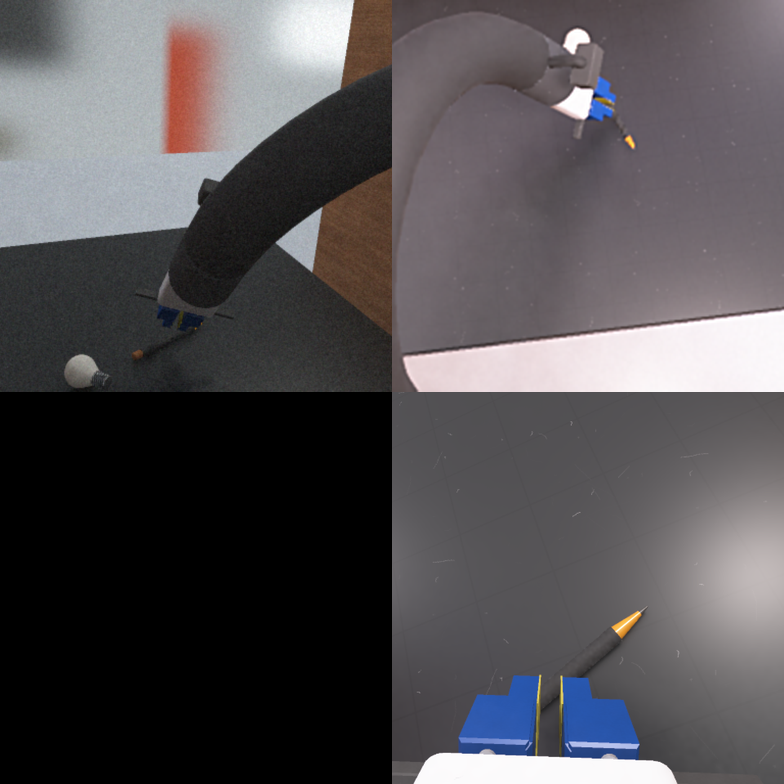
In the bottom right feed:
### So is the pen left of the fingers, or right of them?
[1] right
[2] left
1

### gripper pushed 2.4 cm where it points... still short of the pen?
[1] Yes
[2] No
1

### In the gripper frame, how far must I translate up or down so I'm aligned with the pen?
Up: 0.6 cm

